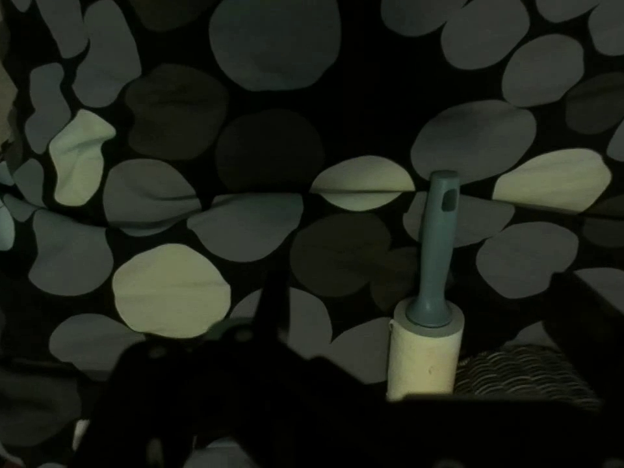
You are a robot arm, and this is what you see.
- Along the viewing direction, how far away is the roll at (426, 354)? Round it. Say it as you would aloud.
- forty centimetres
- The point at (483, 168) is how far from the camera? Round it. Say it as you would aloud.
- thirty-six centimetres
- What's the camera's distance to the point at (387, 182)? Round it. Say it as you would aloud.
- thirty-seven centimetres
